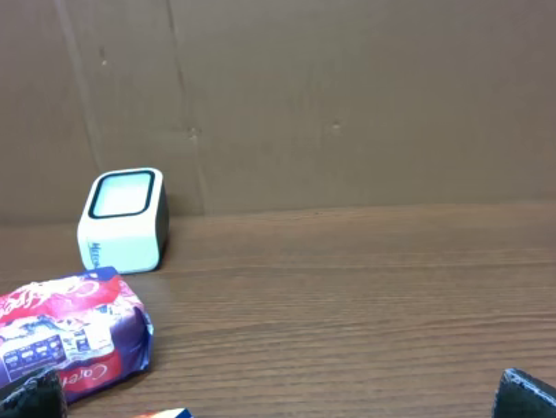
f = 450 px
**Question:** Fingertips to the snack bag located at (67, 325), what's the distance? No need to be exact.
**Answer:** about 278 millimetres

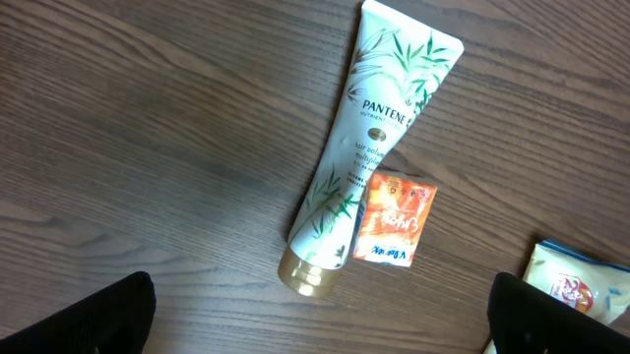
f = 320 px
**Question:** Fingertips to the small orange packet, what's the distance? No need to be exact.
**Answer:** about 166 millimetres

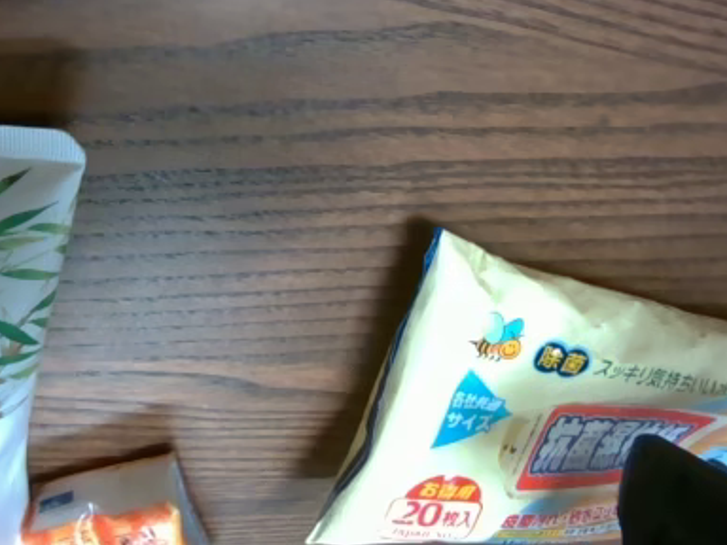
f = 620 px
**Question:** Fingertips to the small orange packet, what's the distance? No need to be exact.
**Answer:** about 132 millimetres

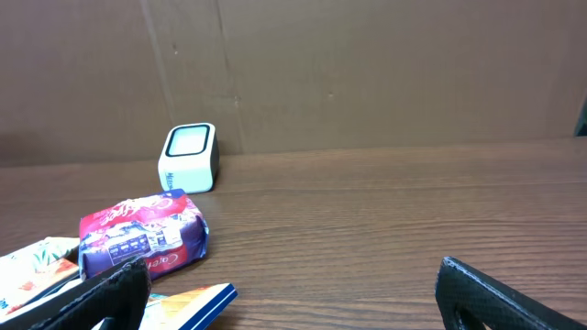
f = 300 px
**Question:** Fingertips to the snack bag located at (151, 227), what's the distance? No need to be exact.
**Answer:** about 277 millimetres

